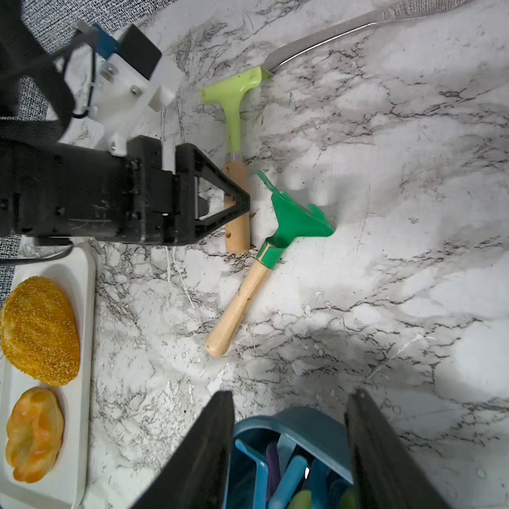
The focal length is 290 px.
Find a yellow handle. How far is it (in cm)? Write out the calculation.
Location: (219, 340)
Opposite edges: (210, 353), (265, 266)
Size in the image = √((265 - 210)² + (353 - 266)²) = 103 px
True size ≈ 9.0 cm
Depth = focal length × true size / size in the image = 290 × 9.0 / 103 = 25.3 cm
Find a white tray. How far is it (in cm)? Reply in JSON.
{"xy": [57, 492], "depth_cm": 36.5}
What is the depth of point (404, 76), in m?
0.234
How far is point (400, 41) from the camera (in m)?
0.240
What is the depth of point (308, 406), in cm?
22.6
